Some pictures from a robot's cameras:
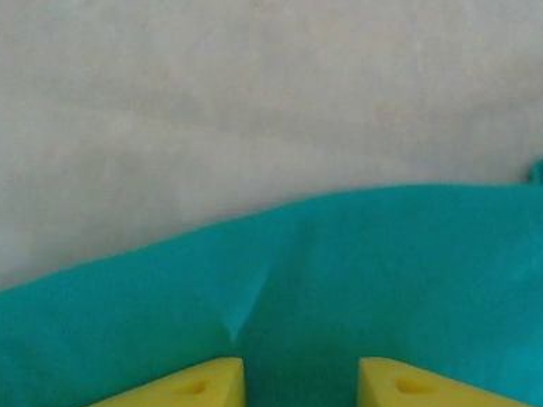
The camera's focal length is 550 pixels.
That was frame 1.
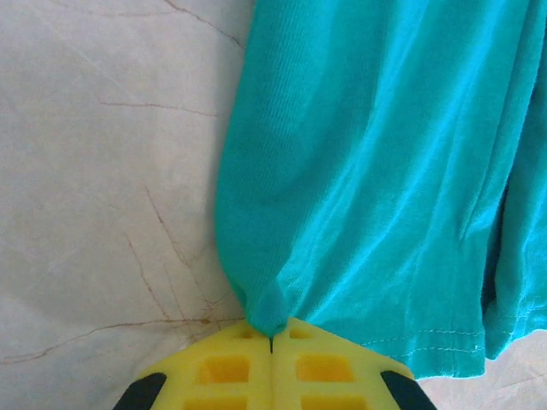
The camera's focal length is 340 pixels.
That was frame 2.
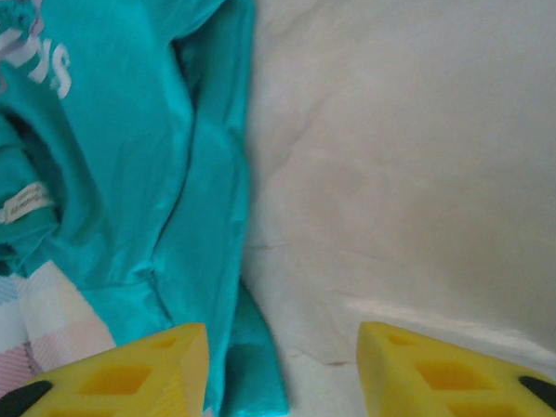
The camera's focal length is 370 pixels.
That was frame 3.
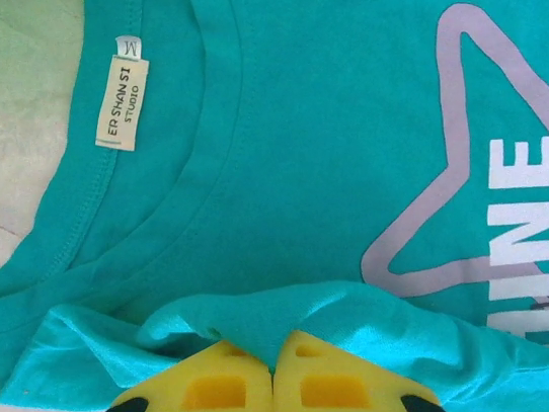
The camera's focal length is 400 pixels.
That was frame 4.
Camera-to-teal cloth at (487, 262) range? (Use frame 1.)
11.0 centimeters
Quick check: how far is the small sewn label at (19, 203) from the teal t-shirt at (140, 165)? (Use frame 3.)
8.9 centimeters
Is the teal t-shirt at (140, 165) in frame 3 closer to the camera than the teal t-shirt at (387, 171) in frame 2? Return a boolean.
false
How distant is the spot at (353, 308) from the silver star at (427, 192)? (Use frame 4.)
7.8 centimeters
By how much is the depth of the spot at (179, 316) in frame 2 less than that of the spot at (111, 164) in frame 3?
13.5 centimeters
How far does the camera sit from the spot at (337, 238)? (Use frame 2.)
9.4 centimeters
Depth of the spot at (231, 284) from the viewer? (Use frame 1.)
9.9 centimeters
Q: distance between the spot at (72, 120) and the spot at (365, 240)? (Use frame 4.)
13.7 centimeters
